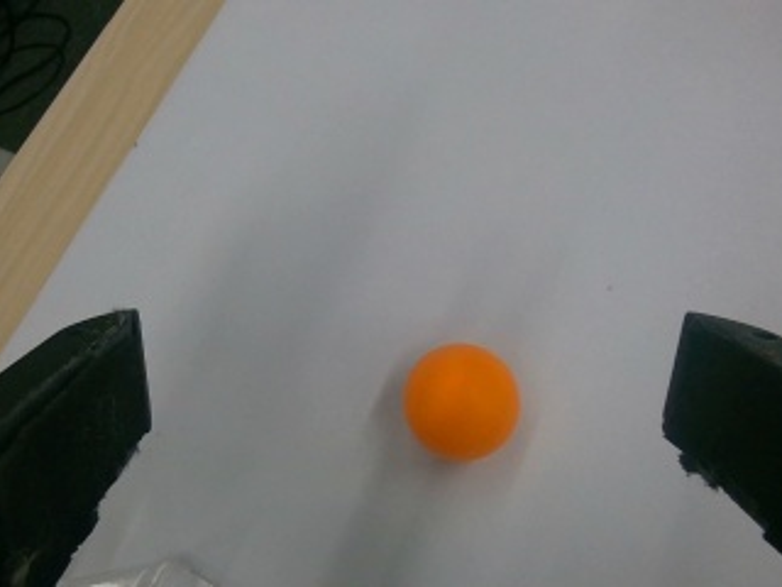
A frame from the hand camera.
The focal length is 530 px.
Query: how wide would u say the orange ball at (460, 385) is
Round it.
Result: Approx. 0.04 m.
